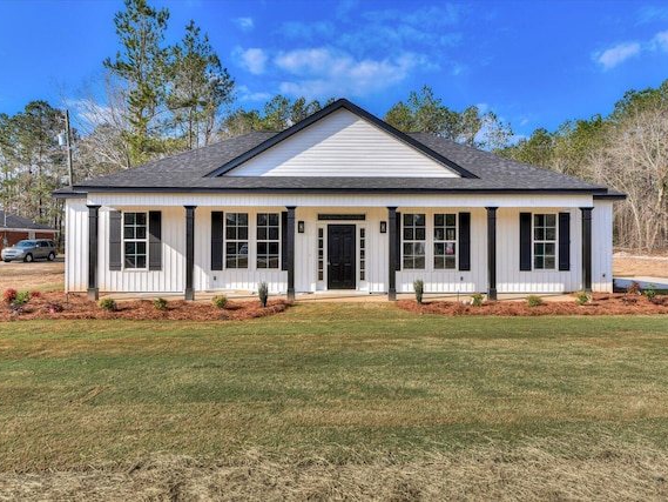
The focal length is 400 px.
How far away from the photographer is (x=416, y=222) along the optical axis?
12.2 m

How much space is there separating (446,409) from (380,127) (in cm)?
967

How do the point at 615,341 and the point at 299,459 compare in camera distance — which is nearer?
the point at 299,459

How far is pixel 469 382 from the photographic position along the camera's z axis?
4654 mm

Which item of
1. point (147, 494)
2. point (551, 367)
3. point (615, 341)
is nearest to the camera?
point (147, 494)

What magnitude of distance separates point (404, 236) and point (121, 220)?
8548 mm

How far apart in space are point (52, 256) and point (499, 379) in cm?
3438

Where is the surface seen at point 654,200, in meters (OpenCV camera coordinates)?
(27.00, -4.25, 33.14)

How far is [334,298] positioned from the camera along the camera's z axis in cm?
1119

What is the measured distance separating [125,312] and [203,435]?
21.8ft

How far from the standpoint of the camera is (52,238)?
3910 centimetres

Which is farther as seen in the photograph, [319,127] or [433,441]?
[319,127]

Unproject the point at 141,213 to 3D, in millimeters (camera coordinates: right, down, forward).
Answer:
(-5814, -1136, 12193)

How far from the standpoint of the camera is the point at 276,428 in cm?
352

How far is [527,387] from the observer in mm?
4486

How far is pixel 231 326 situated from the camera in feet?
26.0

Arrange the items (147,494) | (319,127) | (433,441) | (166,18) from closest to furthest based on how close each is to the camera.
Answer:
(147,494)
(433,441)
(319,127)
(166,18)

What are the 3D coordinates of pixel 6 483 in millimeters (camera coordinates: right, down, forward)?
(-2217, 1574, 2751)

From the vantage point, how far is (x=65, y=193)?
11.9 m

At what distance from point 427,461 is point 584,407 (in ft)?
6.64

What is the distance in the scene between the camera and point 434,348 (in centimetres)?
617

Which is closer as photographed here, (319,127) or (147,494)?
(147,494)

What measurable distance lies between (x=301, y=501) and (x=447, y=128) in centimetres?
4010
